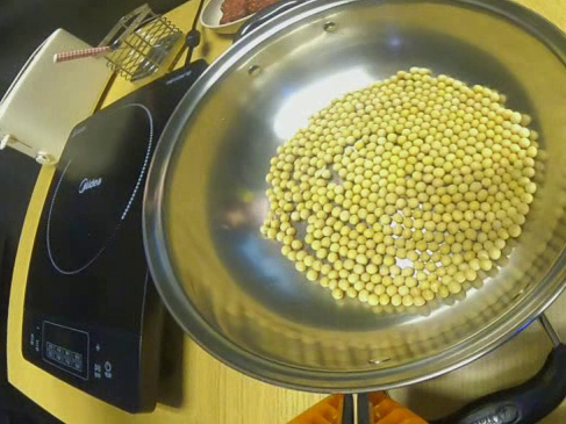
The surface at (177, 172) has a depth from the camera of 23.8 centimetres.
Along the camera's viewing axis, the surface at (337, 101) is 24.7 centimetres out.
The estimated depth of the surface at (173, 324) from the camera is 28.1 centimetres.
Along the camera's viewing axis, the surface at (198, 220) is 23.0 centimetres out.
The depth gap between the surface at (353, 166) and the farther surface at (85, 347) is 3.9 centimetres.
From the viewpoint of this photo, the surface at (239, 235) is 23.2 centimetres away.
